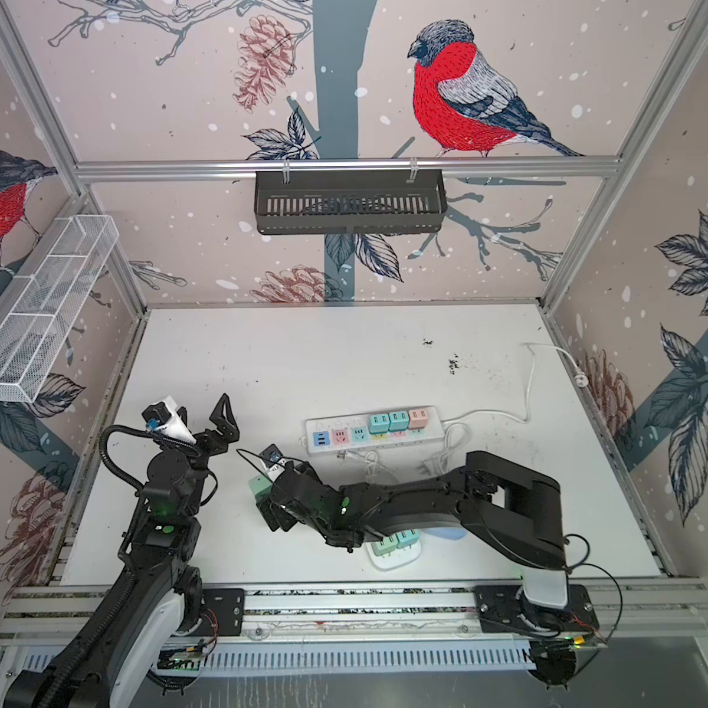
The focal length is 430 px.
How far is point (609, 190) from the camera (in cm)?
97.1
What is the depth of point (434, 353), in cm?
112.2
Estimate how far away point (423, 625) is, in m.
0.738
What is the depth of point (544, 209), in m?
1.053
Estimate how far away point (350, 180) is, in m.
0.946
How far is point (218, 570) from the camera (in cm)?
80.7
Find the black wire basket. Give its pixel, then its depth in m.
(288, 203), 0.956 m
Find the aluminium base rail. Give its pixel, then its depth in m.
(311, 609), 0.765 m
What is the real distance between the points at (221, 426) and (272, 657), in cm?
39.1
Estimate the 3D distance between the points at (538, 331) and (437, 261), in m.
0.338
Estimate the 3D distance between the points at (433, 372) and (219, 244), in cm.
65.0
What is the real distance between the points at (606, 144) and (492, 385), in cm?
58.1
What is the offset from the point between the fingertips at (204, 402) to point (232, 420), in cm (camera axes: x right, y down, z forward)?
6.3, 2.6, -4.4
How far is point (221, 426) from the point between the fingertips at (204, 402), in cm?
10.0
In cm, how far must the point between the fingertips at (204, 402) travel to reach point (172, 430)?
10.8
